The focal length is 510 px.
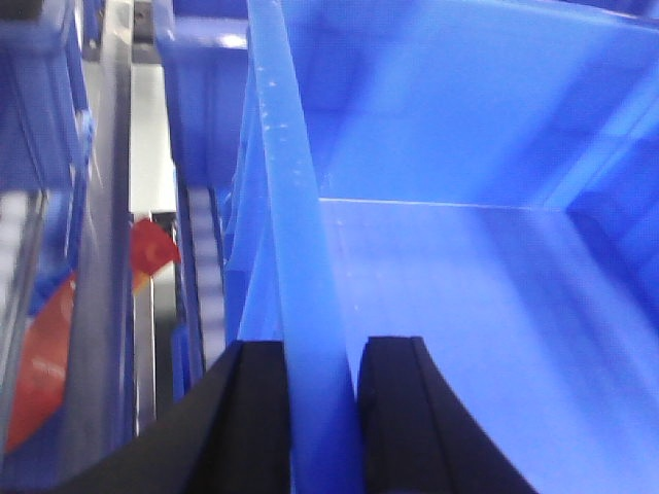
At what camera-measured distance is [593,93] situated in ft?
1.040

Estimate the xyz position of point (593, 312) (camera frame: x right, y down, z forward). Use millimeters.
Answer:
(191, 61, 354)

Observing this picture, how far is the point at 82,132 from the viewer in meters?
0.515

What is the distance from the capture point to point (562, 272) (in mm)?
370

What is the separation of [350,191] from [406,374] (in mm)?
272

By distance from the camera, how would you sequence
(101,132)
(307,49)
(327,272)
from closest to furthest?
(327,272) → (307,49) → (101,132)

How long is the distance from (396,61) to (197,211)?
0.290 meters

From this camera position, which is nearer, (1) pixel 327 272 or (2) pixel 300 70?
(1) pixel 327 272

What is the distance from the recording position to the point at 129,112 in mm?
589

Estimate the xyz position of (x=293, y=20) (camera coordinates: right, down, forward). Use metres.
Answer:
(-0.011, -0.100, 0.250)

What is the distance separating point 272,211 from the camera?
0.427 ft

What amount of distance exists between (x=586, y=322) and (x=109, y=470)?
1.150 ft

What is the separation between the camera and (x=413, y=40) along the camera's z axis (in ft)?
0.881

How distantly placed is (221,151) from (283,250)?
0.382 m

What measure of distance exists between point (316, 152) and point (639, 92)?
20.6 cm

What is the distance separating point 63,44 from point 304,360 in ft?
1.305

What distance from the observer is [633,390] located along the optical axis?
1.044 feet

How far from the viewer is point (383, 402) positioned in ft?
0.281

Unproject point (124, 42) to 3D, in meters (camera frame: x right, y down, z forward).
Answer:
(-0.257, -0.243, 0.687)

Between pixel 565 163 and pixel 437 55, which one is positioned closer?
pixel 437 55

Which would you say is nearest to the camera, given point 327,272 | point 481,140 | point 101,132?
point 327,272

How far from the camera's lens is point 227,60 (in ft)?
1.323

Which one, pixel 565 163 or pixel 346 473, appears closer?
pixel 346 473
